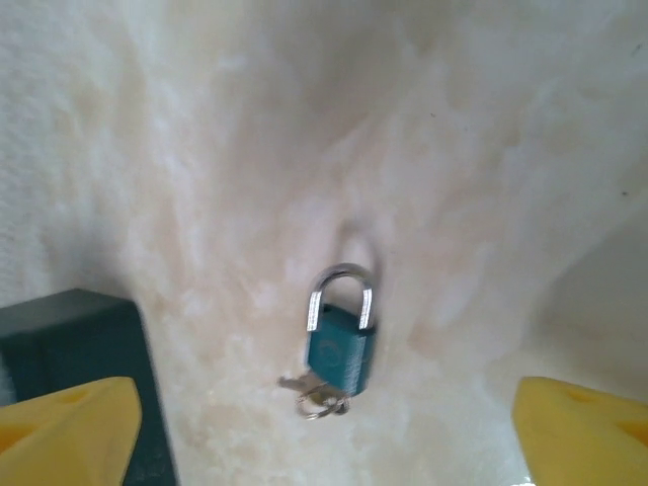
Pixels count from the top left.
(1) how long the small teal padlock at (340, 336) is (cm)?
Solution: 4.4 centimetres
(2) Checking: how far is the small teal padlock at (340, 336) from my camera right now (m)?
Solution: 0.135 metres
